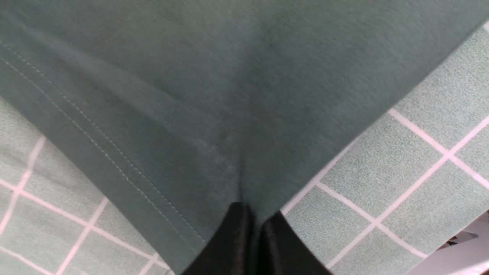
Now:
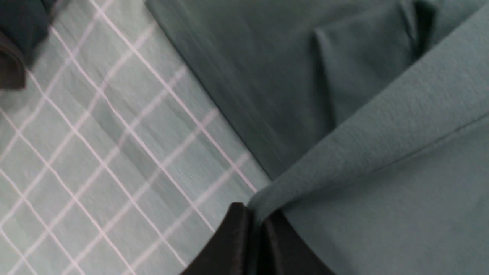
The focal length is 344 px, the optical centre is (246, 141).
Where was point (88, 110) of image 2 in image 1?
out of view
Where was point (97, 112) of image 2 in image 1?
out of view
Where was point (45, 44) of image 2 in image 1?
out of view
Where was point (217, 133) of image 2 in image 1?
out of view
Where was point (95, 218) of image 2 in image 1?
out of view
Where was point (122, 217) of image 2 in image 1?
out of view
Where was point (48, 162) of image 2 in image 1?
out of view
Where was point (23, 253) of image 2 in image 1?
out of view
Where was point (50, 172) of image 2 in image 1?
out of view
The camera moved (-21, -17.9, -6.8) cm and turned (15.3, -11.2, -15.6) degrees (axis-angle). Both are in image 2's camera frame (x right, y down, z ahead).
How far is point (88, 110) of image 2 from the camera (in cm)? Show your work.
Same point in image 1: out of view, so can't triangulate
Depth: about 30.6 cm
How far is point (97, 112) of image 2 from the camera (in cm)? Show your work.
Same point in image 1: out of view, so can't triangulate
Depth: about 30.4 cm
